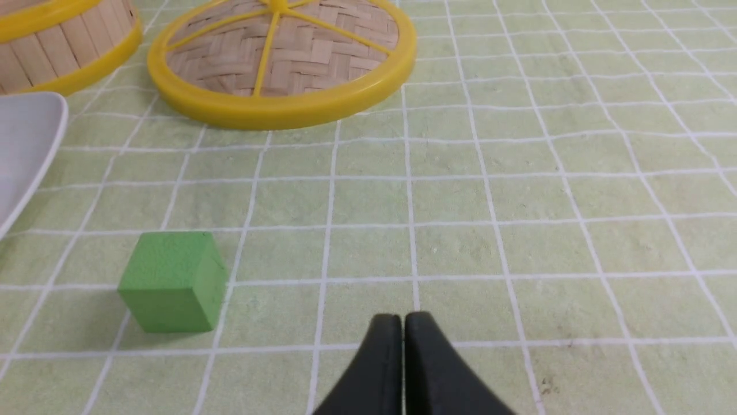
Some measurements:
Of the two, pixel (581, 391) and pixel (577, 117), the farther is pixel (577, 117).
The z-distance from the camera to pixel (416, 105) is 398 mm.
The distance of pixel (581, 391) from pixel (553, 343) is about 25 mm.
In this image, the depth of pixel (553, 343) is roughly 252 mm.
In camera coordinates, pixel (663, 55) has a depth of 450 mm.
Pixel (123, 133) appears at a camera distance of 380 mm.
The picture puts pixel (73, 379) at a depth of 242 mm.
